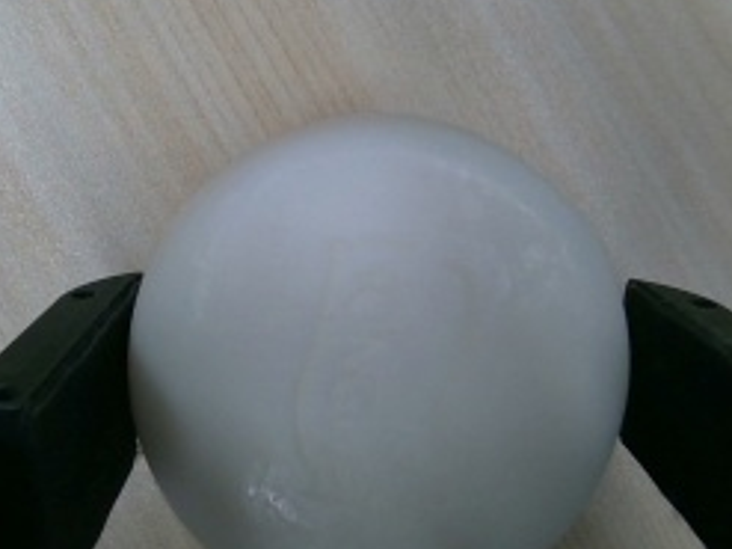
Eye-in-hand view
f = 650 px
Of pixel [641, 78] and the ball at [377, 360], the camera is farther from pixel [641, 78].
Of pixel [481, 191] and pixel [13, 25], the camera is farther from pixel [13, 25].
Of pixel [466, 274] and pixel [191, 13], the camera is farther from pixel [191, 13].
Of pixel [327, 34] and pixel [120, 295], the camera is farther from pixel [327, 34].
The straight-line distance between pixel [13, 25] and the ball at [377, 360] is 3.3 inches.
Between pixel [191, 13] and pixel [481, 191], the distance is 2.5 inches.
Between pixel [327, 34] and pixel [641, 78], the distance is 2.2 inches.
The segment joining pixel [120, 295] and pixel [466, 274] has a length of 1.8 inches.
